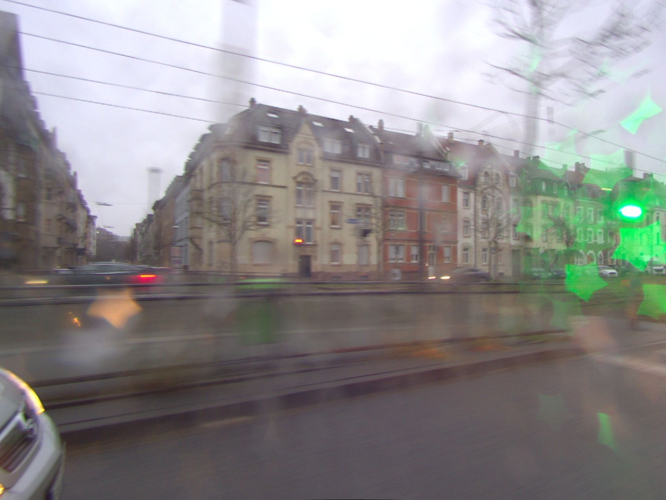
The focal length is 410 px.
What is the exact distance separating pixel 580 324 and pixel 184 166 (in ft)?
175

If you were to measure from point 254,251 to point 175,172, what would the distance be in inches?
1219

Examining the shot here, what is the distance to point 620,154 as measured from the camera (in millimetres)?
8816

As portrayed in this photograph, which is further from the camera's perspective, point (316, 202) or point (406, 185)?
point (406, 185)

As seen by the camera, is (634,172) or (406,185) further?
(406,185)

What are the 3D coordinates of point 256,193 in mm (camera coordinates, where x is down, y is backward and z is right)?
(-4985, -38026, -7001)

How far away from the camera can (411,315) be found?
5609 millimetres

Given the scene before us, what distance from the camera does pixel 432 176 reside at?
47.8 meters

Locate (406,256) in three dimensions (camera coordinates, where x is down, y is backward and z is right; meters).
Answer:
(0.76, -45.71, 8.35)

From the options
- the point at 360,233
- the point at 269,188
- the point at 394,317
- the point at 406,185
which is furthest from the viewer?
the point at 406,185

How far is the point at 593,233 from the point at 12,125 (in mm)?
71510

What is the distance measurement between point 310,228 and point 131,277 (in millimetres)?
25738

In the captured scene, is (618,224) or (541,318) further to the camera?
(618,224)

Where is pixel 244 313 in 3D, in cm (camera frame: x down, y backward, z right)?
(69, -474, -100)

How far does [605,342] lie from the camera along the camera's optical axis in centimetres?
663

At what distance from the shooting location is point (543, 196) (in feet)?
186

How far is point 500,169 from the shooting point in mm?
53036

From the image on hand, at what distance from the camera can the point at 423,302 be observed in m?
5.74

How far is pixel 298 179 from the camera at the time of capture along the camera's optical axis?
39.9 meters

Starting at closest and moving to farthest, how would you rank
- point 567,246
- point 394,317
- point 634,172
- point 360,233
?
1. point 394,317
2. point 634,172
3. point 360,233
4. point 567,246

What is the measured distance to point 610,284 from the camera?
77.1 ft

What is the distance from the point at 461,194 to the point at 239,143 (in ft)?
159

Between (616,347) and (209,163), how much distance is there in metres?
38.6
